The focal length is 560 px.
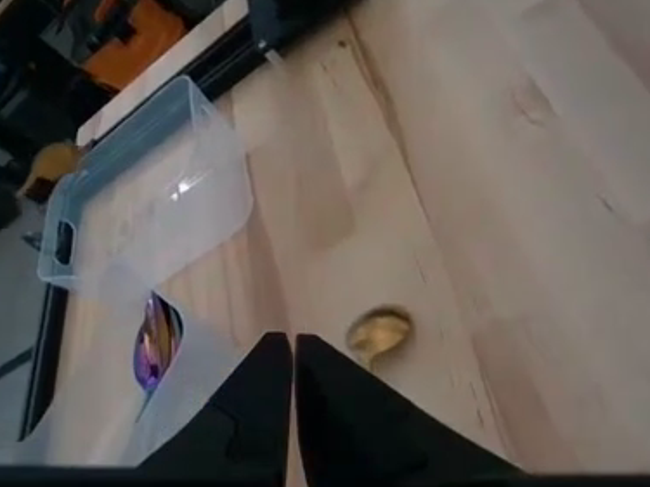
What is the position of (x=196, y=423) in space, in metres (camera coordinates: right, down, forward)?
(-0.016, 0.022, 0.067)

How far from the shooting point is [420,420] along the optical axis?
7.2 centimetres

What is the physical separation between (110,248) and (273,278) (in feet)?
0.822

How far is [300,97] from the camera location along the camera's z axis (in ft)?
1.691

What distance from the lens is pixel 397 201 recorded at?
390 mm

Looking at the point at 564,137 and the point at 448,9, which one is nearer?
the point at 564,137

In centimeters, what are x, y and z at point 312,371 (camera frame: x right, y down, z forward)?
(-0.2, 2.0, 8.8)

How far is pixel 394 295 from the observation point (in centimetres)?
35.3

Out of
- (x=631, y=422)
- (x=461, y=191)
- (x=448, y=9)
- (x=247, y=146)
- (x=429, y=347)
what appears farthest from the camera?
(x=247, y=146)

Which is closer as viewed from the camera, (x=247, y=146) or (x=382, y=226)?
(x=382, y=226)

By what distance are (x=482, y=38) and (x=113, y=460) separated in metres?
0.418

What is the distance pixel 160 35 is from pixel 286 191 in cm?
234.8

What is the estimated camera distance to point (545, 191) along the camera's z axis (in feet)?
1.096

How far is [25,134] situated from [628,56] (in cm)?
300.5

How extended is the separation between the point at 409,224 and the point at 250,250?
0.138 m

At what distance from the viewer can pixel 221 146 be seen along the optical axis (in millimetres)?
546

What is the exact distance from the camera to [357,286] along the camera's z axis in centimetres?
37.2

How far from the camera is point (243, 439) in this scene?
0.063m

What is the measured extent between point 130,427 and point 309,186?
0.781 feet

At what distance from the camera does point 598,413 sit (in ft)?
0.863

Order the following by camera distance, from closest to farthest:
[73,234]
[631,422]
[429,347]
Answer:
[631,422] → [429,347] → [73,234]

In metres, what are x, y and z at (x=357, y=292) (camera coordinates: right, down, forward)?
(0.020, 0.032, 0.370)
